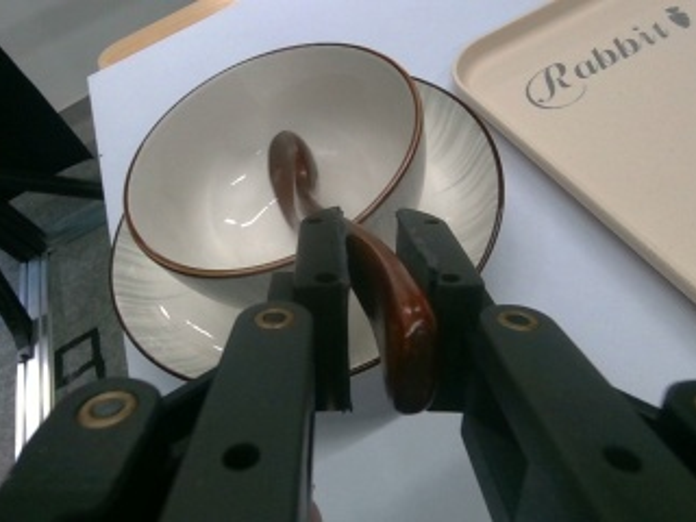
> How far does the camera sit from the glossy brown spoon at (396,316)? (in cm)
About 8.6cm.
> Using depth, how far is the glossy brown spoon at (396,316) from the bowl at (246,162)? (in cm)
Close to 15.1cm.
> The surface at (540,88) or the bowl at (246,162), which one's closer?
The bowl at (246,162) is in front.
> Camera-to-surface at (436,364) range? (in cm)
Looks like 8.7cm.
